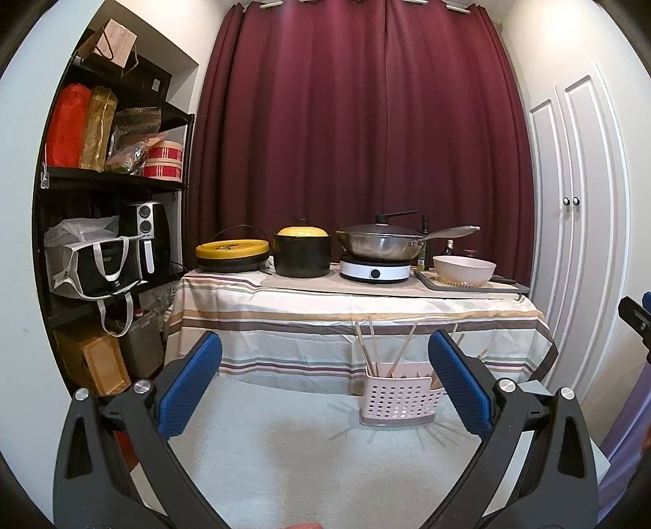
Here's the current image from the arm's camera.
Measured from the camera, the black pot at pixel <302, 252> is 84.0 cm away.
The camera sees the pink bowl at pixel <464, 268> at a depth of 68.5 cm.
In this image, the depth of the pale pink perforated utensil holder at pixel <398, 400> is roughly 46.1 cm.
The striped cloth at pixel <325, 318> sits 67.8 cm from the camera.
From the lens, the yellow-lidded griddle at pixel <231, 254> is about 81.1 cm away.
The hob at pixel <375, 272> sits 75.9 cm from the camera.
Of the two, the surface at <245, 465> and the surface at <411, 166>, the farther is the surface at <411, 166>.
